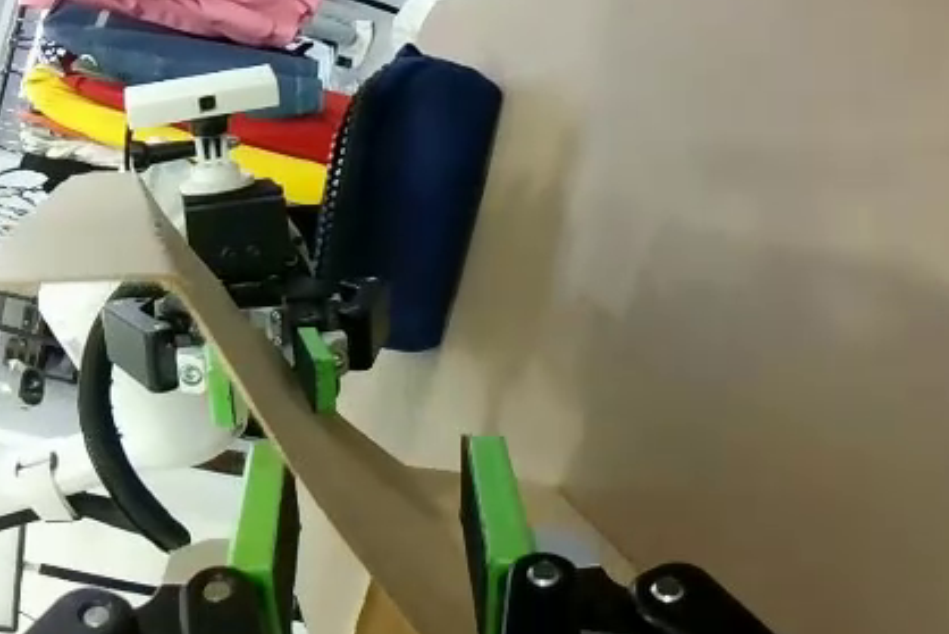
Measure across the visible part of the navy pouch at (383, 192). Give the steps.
Physical size ~ 10.8 cm
Edge pixels: (327, 178), (476, 217)
Apparent size = sqrt((476 - 327)**2 + (217 - 178)**2) = 154 px
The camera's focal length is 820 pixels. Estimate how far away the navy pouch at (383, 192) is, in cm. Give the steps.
Distance = focal length * physical size / apparent size = 820 * 10.8 / 154 = 57.5 cm
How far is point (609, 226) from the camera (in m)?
0.406
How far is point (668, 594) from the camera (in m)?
0.097
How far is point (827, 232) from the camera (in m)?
0.263
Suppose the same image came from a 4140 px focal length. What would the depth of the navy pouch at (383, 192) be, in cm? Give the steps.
Distance = focal length * physical size / apparent size = 4140 * 10.8 / 154 = 290.3 cm
